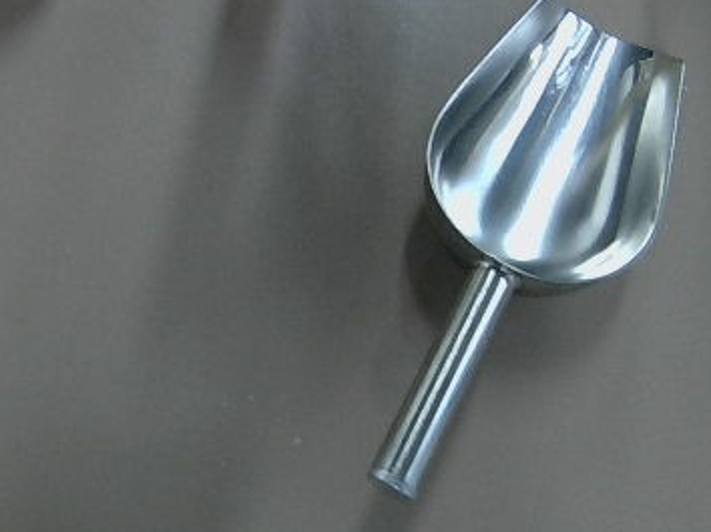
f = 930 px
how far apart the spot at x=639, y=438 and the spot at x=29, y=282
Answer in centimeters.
26.5 centimeters or so.

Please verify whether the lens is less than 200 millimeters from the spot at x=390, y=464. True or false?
false

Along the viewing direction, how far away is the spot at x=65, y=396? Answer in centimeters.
That's 37.9 centimeters.

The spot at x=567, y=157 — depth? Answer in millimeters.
I'd estimate 395 millimeters.

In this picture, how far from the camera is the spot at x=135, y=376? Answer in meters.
Close to 0.384 meters.

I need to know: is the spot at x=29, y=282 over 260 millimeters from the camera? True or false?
true

